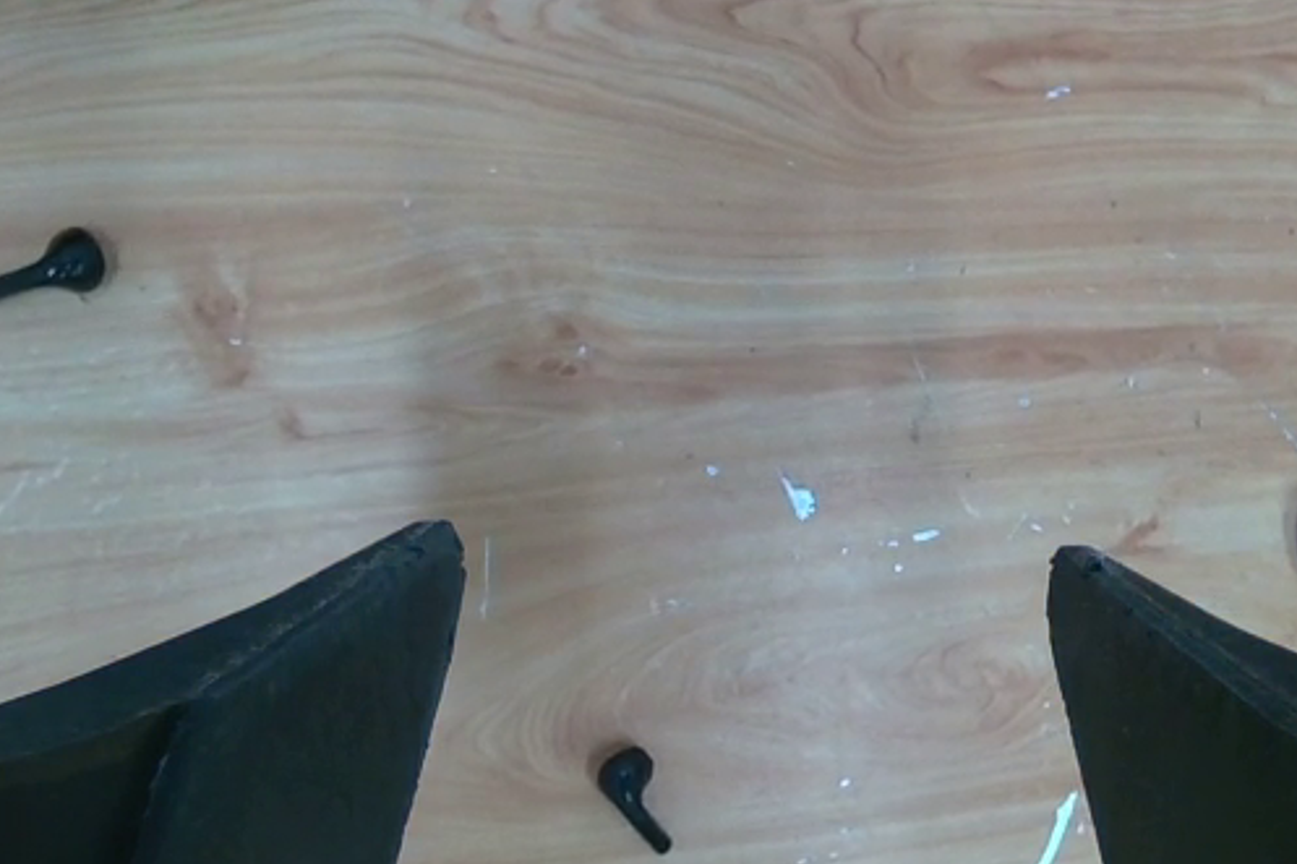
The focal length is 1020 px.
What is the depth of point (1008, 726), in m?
0.32
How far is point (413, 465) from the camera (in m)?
0.28
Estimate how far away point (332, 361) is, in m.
0.28
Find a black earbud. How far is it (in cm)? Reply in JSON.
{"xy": [632, 797], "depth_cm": 28.3}
